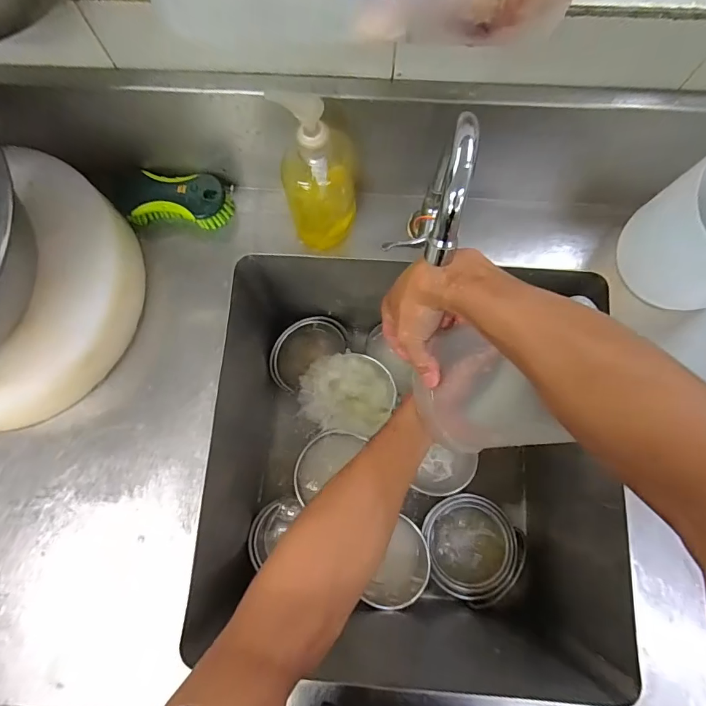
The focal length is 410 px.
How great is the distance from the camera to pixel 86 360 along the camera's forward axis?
0.518m

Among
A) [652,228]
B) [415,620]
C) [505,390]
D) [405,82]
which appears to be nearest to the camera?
[505,390]

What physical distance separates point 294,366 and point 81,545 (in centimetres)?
46.4

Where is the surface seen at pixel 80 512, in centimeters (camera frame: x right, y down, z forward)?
(-33.9, 19.7, 51.1)

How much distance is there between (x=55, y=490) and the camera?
512 mm

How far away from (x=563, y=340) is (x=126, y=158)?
1.993 ft

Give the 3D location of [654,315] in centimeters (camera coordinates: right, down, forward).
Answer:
(38.3, -4.8, 52.6)

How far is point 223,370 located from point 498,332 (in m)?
0.376

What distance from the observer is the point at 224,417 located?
22.37 inches

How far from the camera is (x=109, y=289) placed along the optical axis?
517mm

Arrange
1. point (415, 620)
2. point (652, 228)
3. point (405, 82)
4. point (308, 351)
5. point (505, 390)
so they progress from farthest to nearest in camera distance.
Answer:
point (308, 351)
point (415, 620)
point (652, 228)
point (405, 82)
point (505, 390)

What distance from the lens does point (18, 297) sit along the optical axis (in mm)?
477

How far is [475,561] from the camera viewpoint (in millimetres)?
752

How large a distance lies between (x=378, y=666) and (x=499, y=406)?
51.6 cm

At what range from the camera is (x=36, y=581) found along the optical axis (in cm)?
49.3

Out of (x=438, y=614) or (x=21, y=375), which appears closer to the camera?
(x=21, y=375)

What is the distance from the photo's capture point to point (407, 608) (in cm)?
68.1

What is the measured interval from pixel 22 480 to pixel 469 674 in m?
0.682

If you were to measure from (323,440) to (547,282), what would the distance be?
0.473 metres

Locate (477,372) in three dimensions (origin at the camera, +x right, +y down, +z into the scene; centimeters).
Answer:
(11.3, 1.7, 37.5)

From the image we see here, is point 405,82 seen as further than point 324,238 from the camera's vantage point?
No

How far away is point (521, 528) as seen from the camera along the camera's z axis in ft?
2.547

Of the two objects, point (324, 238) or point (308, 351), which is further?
point (308, 351)
